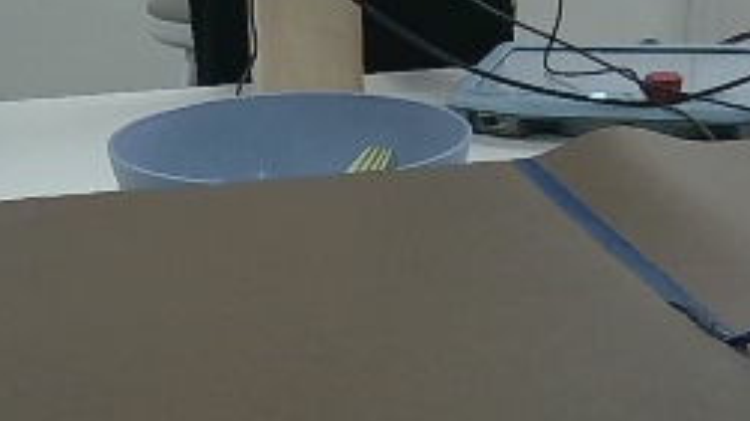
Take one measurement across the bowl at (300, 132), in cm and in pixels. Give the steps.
Real span ≈ 19.9 cm
Edges: (108, 150), (465, 119)
Span in pixels = sqrt((465 - 108)^2 + (150 - 119)^2) = 358 px
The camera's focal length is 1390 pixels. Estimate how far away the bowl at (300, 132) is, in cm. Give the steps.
Distance = focal length * real span / span in pixels = 1390 * 19.9 / 358 = 77.3 cm
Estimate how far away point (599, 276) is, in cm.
51.5
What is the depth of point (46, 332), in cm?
48.7
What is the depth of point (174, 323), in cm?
48.8
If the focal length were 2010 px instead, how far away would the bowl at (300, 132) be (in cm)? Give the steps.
Distance = focal length * real span / span in pixels = 2010 * 19.9 / 358 = 111.7 cm
